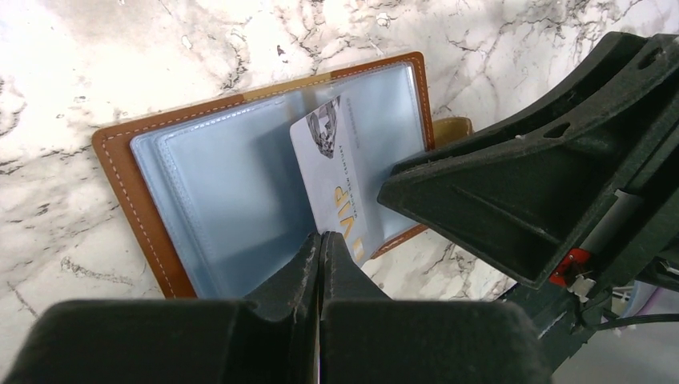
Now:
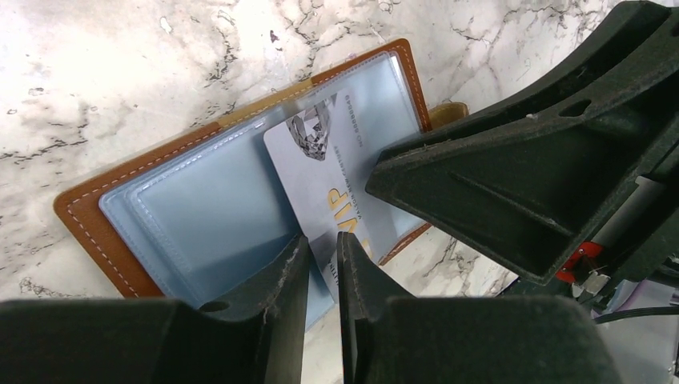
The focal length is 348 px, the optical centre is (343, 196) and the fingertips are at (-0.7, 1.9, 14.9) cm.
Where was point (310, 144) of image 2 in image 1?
[323, 141]
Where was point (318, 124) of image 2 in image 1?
[328, 123]
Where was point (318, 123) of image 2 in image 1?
[328, 122]
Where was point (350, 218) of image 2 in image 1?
[349, 216]
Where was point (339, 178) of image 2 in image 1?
[342, 176]
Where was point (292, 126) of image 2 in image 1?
[310, 122]
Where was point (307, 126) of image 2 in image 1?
[321, 123]
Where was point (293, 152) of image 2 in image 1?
[312, 148]
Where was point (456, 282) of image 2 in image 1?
[456, 281]
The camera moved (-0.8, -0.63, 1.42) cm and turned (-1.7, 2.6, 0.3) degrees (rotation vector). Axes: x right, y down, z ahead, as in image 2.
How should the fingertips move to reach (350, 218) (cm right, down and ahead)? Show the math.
Match in image 1: (349, 216)
Lens distortion: small
With the camera's turn undone = (349, 216) rotated by (1.7, -2.6, -0.3) degrees = (333, 206)
Parallax in x = 333 − 350 = -17 px
Pixels from centre = 333 − 343 = -10 px
Depth = (focal length × move right − pixels from centre × move ahead) ÷ parallax = (348 × (-0.8) − (-10) × 1.42) ÷ (-17) = (-278.4 − (-14.2)) ÷ (-17) = -264.2 ÷ (-17) = 15.5 cm
Right of the camera = (x − centre x) × depth ÷ focal length = (350 − 343) × 15.5 ÷ 348 = 0.3 cm
Down from the camera = (y − centre y) × depth ÷ focal length = (218 − 196) × 15.5 ÷ 348 = 1.0 cm
Offset = (right, down, depth) − fingertips = (0.3, 1.0, 15.5) − (-0.7, 1.9, 14.9) = (1.0, -0.9, 0.6) cm
Between the fingers? maybe
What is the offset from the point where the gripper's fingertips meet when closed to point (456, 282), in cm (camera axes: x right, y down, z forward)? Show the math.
Match in image 1: (456, 281)
Lens distortion: small
With the camera's turn undone = (456, 281) rotated by (1.7, -2.6, -0.3) degrees = (439, 269)
Parallax in x = 439 − 456 = -17 px
Pixels from centre = 439 − 343 = 96 px
Depth = (focal length × move right − pixels from centre × move ahead) ÷ parallax = (348 × (-0.8) − 96 × 1.42) ÷ (-17) = (-278.4 − 136.32) ÷ (-17) = -414.72 ÷ (-17) = 24.4 cm
Right of the camera = (x − centre x) × depth ÷ focal length = (456 − 343) × 24.4 ÷ 348 = 7.9 cm
Down from the camera = (y − centre y) × depth ÷ focal length = (282 − 196) × 24.4 ÷ 348 = 6.0 cm
Offset = (right, down, depth) − fingertips = (7.9, 6.0, 24.4) − (-0.7, 1.9, 14.9) = (8.6, 4.1, 9.5) cm
Between the fingers? no
